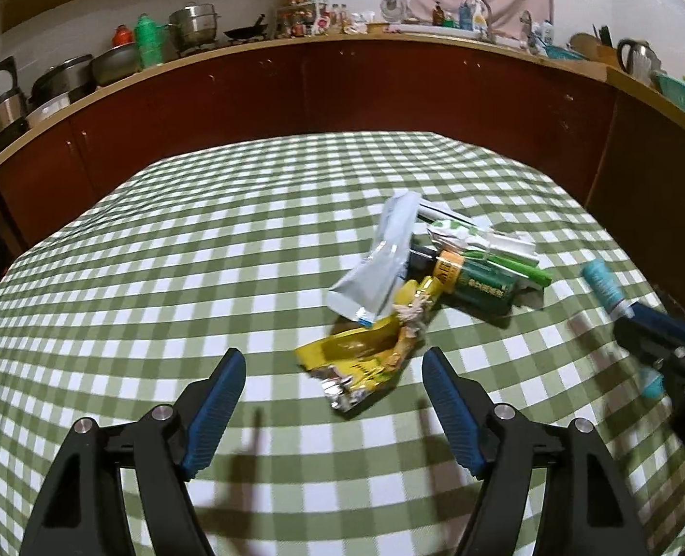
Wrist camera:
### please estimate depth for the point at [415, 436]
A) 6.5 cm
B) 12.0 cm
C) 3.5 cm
B

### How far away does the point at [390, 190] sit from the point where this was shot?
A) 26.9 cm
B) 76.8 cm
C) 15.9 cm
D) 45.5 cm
A

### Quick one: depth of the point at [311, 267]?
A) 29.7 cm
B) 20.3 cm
B

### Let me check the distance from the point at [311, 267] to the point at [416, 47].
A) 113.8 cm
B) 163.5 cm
B

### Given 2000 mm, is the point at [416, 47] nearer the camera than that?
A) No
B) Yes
B

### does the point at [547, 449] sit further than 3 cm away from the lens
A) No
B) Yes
B

